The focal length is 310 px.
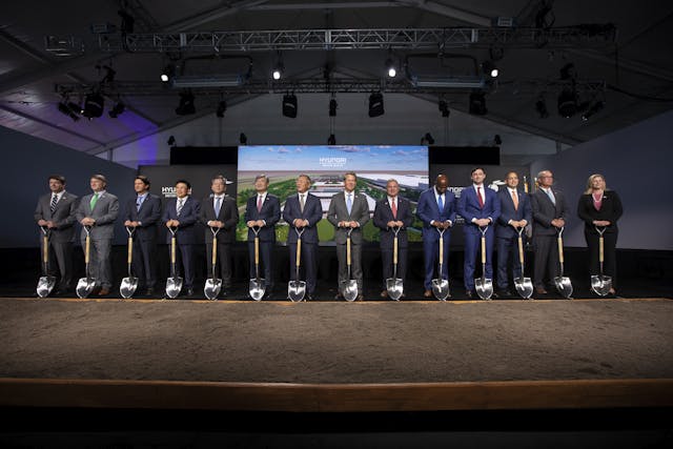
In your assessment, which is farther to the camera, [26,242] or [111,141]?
[111,141]

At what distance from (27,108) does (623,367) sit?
14875mm

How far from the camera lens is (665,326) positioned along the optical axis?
282cm

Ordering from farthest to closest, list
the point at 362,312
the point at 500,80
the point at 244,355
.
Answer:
the point at 500,80
the point at 362,312
the point at 244,355

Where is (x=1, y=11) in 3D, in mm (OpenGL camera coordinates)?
(-6482, 4132, -6016)

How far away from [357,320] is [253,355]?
1.14 m

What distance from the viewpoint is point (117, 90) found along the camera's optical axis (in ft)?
30.9

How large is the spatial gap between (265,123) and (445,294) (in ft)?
33.6

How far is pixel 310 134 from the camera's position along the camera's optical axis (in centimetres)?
1212

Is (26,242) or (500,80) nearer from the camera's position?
(26,242)

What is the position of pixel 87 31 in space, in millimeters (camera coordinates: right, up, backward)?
(-5570, 4333, -6961)

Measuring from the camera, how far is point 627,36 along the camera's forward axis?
267 inches

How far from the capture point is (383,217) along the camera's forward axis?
4.71 meters

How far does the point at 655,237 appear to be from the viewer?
6816 millimetres

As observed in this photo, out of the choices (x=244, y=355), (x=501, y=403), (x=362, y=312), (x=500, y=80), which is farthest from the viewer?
(x=500, y=80)

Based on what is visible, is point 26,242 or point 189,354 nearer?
point 189,354

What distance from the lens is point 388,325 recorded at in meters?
2.84

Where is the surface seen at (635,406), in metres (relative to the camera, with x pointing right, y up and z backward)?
(1.66, -1.01, -1.72)

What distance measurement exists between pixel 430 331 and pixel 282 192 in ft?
22.0

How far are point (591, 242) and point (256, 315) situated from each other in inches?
193

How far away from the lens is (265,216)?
467cm

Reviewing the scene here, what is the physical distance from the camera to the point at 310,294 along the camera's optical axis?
455cm

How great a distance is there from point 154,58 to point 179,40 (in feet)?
8.28
